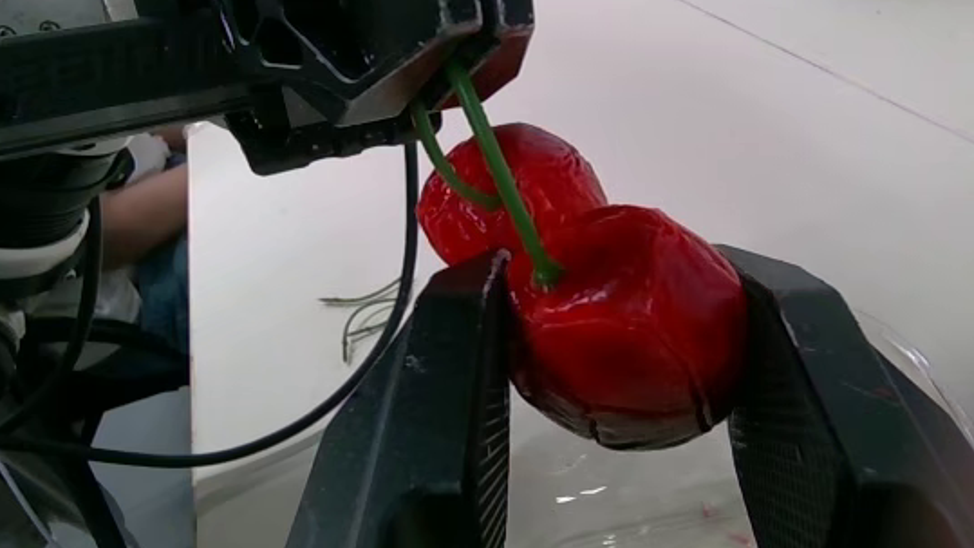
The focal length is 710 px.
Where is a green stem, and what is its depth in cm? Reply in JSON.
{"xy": [546, 266], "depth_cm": 7.8}
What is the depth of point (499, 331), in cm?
7.6
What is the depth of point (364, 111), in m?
0.09
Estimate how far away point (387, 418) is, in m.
0.06
